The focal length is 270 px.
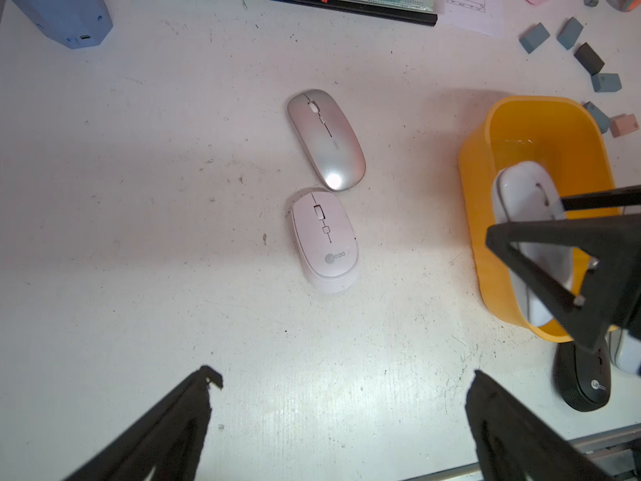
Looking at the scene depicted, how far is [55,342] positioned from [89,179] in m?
0.14

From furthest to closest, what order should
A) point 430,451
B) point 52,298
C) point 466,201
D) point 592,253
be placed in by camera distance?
point 466,201
point 430,451
point 52,298
point 592,253

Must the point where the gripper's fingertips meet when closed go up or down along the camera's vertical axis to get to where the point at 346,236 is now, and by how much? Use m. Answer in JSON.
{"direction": "up", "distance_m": 0.053}

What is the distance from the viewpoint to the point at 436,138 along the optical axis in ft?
1.08

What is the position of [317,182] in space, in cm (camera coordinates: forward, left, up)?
(30.0, 0.2, 6.1)

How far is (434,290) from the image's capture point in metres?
0.30

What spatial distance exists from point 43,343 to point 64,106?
0.20 m

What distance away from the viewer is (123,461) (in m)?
0.06

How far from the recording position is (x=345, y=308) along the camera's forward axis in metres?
0.28

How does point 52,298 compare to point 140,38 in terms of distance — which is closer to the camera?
point 52,298

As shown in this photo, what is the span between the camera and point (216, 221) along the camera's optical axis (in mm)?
277

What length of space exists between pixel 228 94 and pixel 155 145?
90 millimetres

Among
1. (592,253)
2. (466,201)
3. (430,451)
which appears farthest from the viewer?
(466,201)

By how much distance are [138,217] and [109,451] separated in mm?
244

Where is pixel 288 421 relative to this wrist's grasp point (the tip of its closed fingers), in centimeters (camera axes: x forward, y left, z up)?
(16.6, 3.6, -11.2)

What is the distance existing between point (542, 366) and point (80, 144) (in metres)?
0.55

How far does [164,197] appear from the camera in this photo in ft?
0.90

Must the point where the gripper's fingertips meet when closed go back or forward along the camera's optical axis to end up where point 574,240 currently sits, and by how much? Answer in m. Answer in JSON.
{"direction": "forward", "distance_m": 0.039}

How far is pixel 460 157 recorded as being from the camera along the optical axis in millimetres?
324

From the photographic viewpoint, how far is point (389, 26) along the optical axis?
34.3cm

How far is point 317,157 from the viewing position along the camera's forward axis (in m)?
0.29

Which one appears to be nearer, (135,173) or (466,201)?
(135,173)

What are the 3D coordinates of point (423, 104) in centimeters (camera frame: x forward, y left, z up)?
(33.4, -13.3, 16.4)

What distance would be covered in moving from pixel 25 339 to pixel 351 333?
11.13 inches

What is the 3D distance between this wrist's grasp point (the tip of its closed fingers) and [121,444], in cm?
6.0

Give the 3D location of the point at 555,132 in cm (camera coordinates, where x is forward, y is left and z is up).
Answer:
(32.6, -30.3, 13.0)

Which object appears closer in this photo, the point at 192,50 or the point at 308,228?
the point at 308,228
